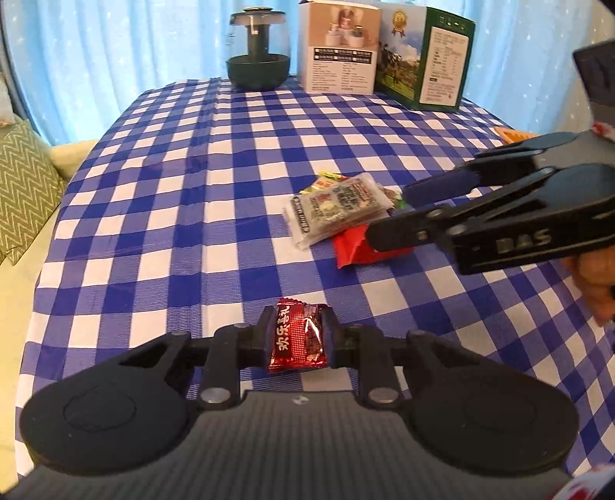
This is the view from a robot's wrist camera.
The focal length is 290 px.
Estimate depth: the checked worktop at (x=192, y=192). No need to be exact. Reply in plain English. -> The distance from the camera to the checked worktop at (x=192, y=192) comes out to 27 cm.
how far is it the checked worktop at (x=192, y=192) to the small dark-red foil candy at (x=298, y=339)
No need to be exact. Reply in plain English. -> Measured point to point, the checked worktop at (x=192, y=192) and the small dark-red foil candy at (x=298, y=339) are 19 cm apart.
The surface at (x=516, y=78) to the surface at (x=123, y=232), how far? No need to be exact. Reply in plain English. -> Taking depth into account, the surface at (x=516, y=78) and the surface at (x=123, y=232) are 110 cm apart.
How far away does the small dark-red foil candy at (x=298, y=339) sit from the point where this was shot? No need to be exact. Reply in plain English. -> From the lens, the small dark-red foil candy at (x=298, y=339) is about 14 cm away.
